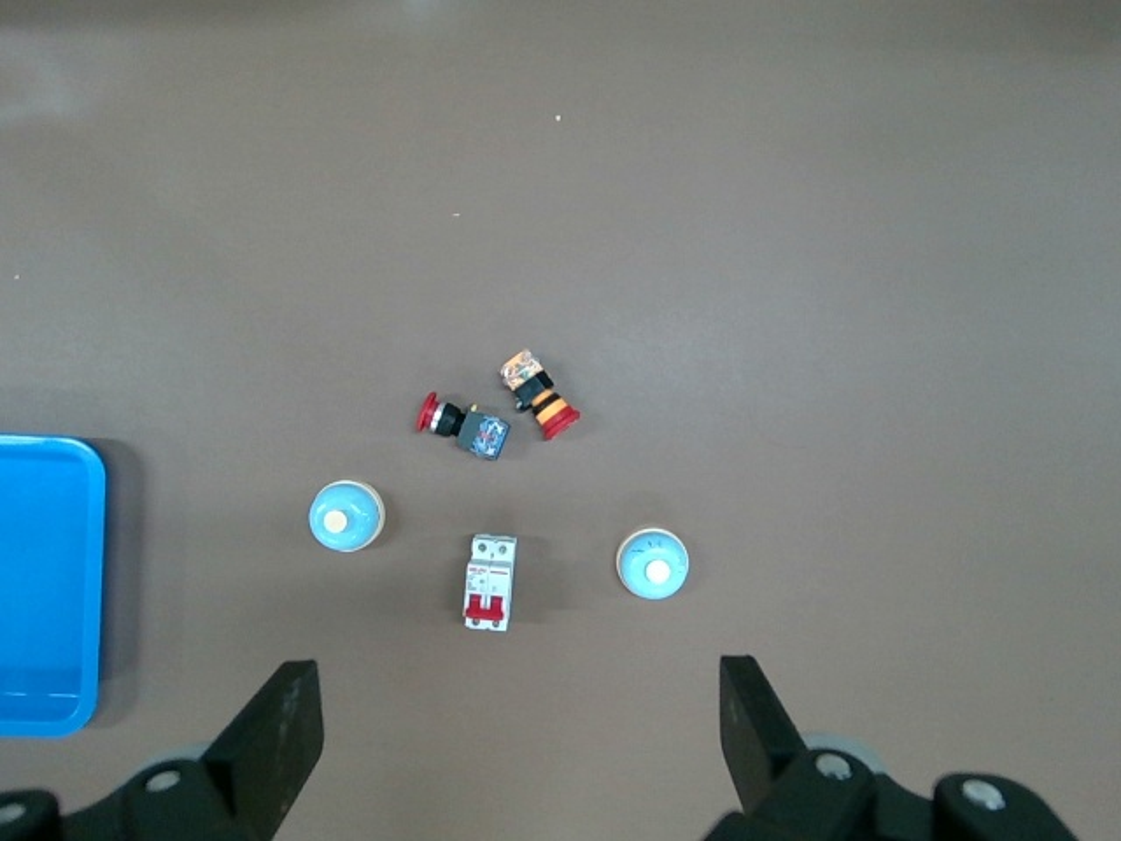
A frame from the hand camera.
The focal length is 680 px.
**Question:** What is the maximum extent of the white circuit breaker in mm?
**Answer:** 78 millimetres.

**Question:** Set the gripper width for the white circuit breaker: how wide is it in mm?
**Answer:** 39 millimetres.

**Question:** Where along the depth axis is the blue tray, counting from the camera in mm?
**Answer:** 610 millimetres.

